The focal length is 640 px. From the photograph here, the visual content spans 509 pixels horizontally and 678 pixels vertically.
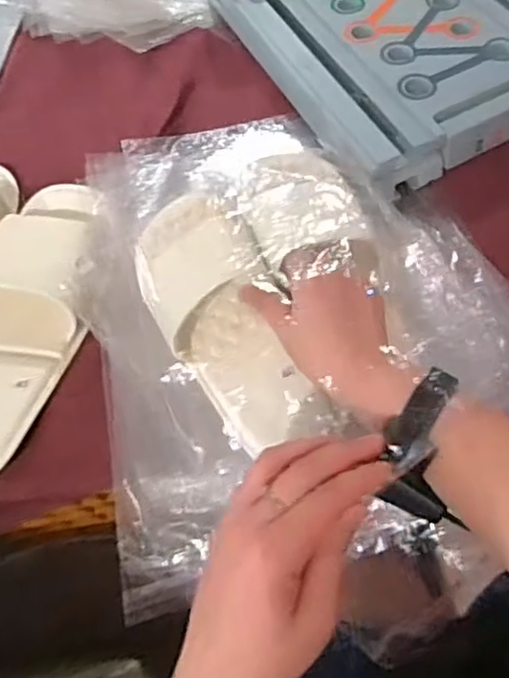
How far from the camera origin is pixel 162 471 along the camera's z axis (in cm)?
56.7

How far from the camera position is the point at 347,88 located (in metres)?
0.619

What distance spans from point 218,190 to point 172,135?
0.177 meters

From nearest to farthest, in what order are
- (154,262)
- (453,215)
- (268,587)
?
(268,587) → (154,262) → (453,215)

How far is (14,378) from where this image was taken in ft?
1.979

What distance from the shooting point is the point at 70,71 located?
804mm

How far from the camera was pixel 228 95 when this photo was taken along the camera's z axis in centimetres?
73.9

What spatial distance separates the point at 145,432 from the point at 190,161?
0.283 meters

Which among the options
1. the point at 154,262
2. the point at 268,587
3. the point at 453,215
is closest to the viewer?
the point at 268,587

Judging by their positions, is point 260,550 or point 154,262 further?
point 154,262

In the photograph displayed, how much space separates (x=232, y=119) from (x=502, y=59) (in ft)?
1.010

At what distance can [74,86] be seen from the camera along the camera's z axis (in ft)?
2.584

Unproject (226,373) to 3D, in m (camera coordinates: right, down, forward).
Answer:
(-0.019, 0.022, 0.536)

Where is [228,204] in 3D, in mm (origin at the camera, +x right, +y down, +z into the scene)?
(-22, -121, 564)

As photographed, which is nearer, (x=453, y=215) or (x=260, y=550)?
(x=260, y=550)

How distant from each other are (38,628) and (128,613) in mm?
986

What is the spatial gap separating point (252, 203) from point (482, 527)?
31.3 centimetres

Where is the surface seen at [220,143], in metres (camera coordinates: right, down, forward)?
(-0.037, -0.216, 0.693)

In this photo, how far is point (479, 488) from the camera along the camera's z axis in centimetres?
40.2

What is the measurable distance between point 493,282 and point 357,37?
32.3 cm

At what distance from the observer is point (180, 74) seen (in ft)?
2.543

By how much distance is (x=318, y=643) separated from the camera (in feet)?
1.183
